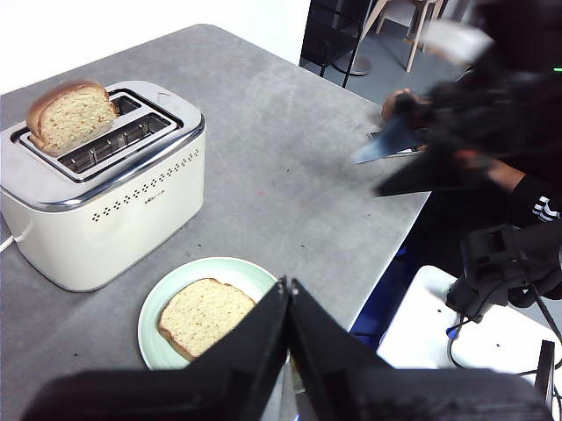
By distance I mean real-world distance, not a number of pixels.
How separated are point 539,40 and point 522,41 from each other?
0.011 meters

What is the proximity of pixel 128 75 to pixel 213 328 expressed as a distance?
65.6cm

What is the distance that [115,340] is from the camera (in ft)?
1.635

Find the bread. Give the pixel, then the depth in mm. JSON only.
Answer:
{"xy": [204, 317], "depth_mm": 527}

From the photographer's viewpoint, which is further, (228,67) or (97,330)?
(228,67)

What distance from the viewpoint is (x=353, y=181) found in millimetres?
786

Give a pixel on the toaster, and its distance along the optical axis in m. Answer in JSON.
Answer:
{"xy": [106, 211], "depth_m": 0.447}

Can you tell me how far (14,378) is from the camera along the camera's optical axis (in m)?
0.450

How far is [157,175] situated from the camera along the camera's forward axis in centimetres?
48.9

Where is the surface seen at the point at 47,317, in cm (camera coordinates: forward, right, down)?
(50.4, -30.1, 13.4)

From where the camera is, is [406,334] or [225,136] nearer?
[406,334]

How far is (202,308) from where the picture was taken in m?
0.534

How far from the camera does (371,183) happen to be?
791mm

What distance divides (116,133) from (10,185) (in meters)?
0.130

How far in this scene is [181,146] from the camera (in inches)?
19.81

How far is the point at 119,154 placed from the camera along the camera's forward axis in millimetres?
460

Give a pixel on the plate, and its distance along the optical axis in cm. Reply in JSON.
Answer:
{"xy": [162, 303], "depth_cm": 53.6}

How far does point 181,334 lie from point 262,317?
17.33 inches

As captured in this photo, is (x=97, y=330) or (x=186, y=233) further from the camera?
(x=186, y=233)

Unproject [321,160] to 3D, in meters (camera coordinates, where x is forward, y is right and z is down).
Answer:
(0.815, 0.070, -0.103)
